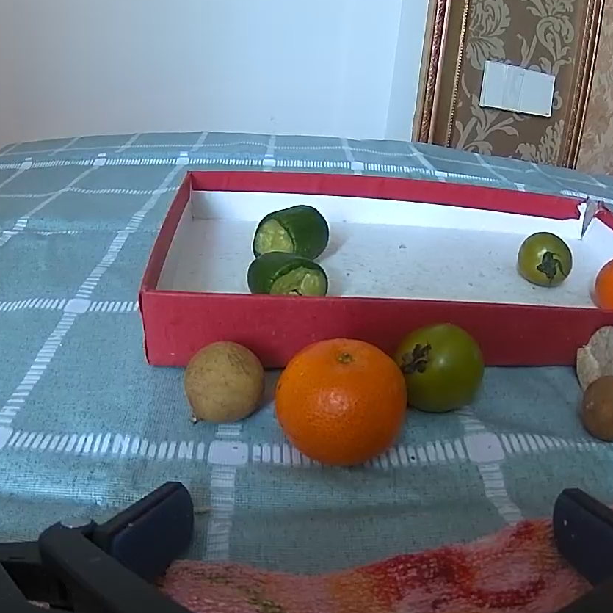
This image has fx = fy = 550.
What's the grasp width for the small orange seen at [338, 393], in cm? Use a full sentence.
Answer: The real width of the small orange seen at [338, 393] is roughly 4.1 cm.
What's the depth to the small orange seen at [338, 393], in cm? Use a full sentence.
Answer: In camera coordinates, the small orange seen at [338, 393] has a depth of 16.1 cm.
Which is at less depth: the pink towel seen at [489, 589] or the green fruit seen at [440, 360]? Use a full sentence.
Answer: Between the pink towel seen at [489, 589] and the green fruit seen at [440, 360], the one that comes first in depth is the pink towel.
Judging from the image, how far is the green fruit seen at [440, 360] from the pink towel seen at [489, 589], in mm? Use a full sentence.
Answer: The distance from the green fruit seen at [440, 360] to the pink towel seen at [489, 589] is 89 mm.
